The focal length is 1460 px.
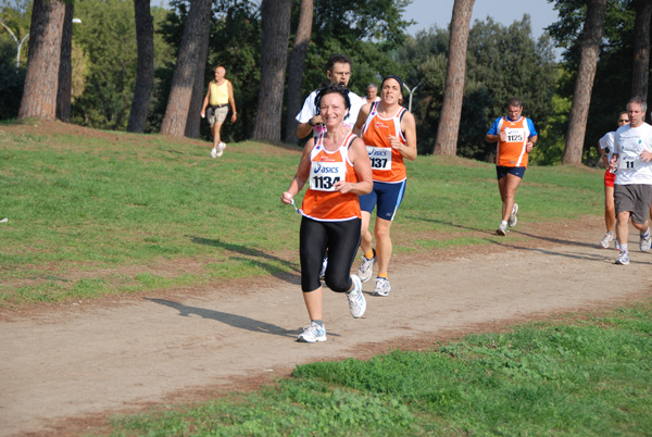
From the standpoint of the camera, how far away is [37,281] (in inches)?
558

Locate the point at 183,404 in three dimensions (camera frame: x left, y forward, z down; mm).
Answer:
(793, 8085, 1034)

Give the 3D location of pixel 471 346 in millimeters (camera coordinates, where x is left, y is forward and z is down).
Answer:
(-1113, 11179, 980)

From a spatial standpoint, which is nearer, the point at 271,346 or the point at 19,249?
the point at 271,346

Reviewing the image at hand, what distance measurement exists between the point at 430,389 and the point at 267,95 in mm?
39387

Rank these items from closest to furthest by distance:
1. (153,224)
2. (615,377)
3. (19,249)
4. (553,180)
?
(615,377) < (19,249) < (153,224) < (553,180)

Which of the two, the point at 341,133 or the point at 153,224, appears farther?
the point at 153,224

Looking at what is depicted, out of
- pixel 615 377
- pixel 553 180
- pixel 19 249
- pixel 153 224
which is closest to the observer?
pixel 615 377

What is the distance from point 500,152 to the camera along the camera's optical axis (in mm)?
26208

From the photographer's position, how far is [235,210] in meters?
25.1

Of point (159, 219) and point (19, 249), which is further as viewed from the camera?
point (159, 219)

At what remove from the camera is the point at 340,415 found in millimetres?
7961

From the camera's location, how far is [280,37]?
4771cm

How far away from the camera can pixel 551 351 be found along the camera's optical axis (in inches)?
438

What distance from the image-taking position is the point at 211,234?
818 inches

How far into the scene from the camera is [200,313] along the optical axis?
43.0ft

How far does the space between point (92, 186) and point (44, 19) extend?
893cm

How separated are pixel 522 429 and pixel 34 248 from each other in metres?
9.74

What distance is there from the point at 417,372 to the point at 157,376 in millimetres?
1726

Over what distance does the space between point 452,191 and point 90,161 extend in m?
11.0

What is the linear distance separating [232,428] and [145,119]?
49.9 meters

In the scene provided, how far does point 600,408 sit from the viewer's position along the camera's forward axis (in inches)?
348

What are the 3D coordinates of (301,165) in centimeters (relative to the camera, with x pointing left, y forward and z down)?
(20, 1170, -42)
